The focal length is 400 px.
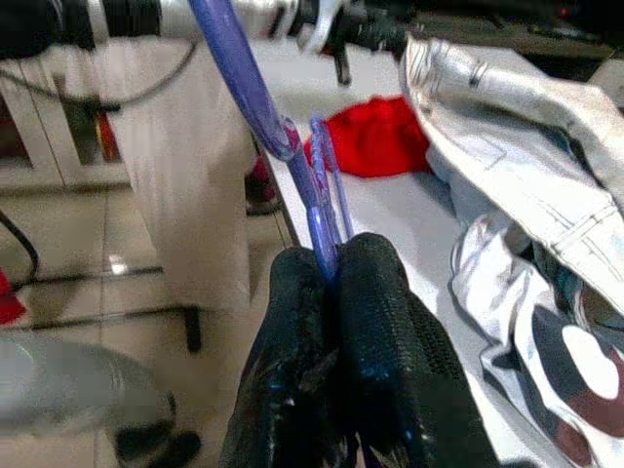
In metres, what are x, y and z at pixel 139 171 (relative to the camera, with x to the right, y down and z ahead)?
(-0.306, -0.105, 0.705)

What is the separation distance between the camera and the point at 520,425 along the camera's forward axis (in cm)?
27.9

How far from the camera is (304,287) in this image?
0.075 metres

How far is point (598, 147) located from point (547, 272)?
11.1 centimetres

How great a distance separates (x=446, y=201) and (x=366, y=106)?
0.150 meters

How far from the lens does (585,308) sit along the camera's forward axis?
29.4 cm

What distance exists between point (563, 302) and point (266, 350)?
30.6 cm

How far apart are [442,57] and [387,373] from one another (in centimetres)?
35.3

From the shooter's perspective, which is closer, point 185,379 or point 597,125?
point 597,125

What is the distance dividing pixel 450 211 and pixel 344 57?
0.204 metres

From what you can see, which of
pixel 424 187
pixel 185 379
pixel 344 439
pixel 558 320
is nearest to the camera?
pixel 344 439

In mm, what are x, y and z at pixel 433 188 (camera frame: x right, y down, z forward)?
(137, -46, 445)

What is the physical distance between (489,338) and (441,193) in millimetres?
182

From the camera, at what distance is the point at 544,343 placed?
278 millimetres

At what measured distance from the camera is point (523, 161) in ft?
1.068

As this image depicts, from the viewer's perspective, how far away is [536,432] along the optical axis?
11.02 inches

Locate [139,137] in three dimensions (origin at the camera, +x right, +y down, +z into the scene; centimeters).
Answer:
(-28.7, -15.4, 66.2)

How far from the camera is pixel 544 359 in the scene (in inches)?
10.86

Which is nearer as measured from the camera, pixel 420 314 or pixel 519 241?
pixel 420 314

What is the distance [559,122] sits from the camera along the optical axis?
337mm

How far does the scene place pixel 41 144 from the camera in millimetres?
1056

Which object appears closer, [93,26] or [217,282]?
[93,26]

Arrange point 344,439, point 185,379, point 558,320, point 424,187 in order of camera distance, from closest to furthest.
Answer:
point 344,439 → point 558,320 → point 424,187 → point 185,379
